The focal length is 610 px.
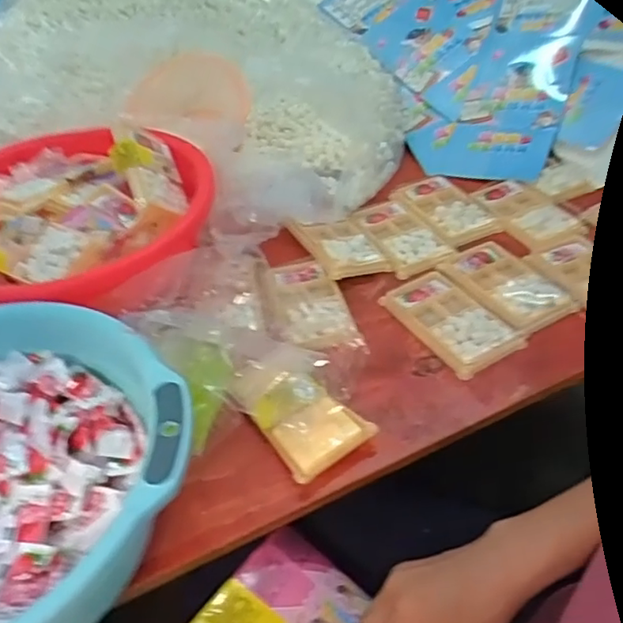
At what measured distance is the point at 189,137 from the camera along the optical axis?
2.394 ft

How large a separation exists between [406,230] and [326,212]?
99mm

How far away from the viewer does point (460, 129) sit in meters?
0.860

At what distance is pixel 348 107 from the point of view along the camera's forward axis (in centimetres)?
86.5

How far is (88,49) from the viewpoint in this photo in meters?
0.858

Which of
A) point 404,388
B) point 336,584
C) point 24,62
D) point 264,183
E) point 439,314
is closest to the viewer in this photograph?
point 336,584

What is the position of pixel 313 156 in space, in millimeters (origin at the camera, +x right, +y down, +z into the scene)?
(3, -204, 799)

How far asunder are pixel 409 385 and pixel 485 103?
494mm

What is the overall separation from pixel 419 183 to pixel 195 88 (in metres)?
0.344

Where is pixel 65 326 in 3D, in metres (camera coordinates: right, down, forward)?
(-0.211, 0.013, 0.522)

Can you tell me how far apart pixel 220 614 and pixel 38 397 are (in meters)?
0.225

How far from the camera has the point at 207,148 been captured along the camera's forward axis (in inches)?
28.72

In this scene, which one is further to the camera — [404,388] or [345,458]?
[404,388]

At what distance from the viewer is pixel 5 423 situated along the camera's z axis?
48.9 cm

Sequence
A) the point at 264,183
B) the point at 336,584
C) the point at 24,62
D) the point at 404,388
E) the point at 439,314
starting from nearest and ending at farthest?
the point at 336,584 < the point at 404,388 < the point at 439,314 < the point at 264,183 < the point at 24,62

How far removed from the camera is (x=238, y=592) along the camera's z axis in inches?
18.42

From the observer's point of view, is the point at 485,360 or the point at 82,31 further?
the point at 82,31

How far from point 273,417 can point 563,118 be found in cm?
57.5

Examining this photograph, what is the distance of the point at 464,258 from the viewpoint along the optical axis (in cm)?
67.4

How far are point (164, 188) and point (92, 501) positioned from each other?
33.8 centimetres

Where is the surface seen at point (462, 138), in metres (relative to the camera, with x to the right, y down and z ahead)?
(0.210, -0.241, 0.850)

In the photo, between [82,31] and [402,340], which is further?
[82,31]

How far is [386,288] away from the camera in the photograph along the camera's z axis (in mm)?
672
